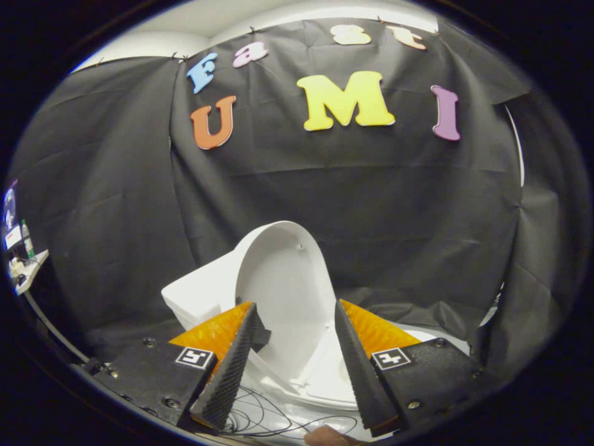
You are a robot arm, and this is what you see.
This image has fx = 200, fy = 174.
the spot at pixel (434, 148) camera distance - 65.9 cm
the tank near (198, 297) depth value - 24.6 cm
the spot at pixel (356, 223) camera range - 92.5 cm
camera range to the lid near (286, 292) - 42.5 cm
closer to viewer the spot at pixel (271, 292) vs the spot at pixel (344, 269) - The spot at pixel (271, 292)
depth to the spot at pixel (265, 108) - 85.4 cm
the tank near (198, 297) to the lid near (286, 292) straight line - 22.3 cm
